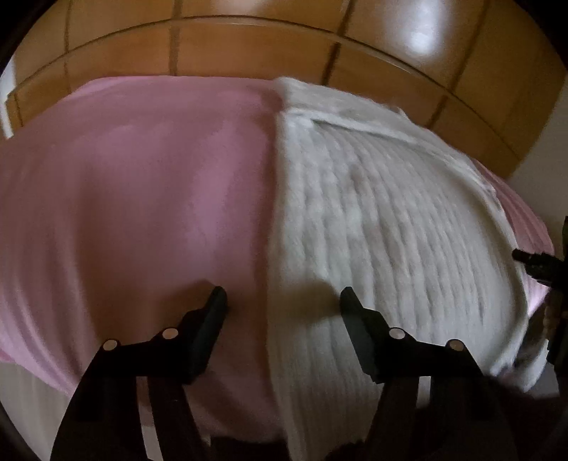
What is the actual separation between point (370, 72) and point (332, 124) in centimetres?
36.0

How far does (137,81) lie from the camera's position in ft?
1.091

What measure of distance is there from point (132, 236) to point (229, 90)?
32.3 centimetres

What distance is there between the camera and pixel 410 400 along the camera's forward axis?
0.043m

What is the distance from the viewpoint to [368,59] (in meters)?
0.382

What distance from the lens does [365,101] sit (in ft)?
0.991

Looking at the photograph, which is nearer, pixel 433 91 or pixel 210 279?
pixel 210 279

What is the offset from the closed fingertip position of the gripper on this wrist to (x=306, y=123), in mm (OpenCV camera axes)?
(30, -175, 113)

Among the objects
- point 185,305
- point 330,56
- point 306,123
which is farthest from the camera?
point 330,56

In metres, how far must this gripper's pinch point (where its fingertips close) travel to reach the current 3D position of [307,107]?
0.243

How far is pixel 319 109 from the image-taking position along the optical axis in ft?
0.843

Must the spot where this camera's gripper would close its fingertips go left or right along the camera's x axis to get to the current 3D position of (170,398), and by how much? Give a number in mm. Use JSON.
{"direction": "left", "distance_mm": 34}

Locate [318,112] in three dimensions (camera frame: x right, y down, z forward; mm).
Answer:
(47, -162, 249)

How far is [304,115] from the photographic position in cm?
24.5

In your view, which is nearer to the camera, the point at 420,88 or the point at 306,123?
the point at 306,123

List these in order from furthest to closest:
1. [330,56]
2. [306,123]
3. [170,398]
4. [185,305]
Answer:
[330,56] → [306,123] → [185,305] → [170,398]

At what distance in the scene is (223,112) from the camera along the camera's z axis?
0.265 meters

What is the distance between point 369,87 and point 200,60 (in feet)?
1.446

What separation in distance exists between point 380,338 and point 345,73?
0.592m

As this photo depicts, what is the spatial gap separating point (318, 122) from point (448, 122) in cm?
62.2

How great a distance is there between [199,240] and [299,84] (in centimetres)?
30.0

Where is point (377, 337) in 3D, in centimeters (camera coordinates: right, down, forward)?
(3.8, 4.0, 7.4)

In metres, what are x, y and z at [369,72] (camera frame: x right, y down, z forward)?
(0.225, -0.427, 0.416)

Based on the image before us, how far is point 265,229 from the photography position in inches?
6.27

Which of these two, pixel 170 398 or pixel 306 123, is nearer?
pixel 170 398

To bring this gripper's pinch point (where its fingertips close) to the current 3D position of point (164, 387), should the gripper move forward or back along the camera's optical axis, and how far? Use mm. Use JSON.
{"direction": "back", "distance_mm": 81}

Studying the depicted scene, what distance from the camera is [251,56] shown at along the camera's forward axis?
0.383 meters
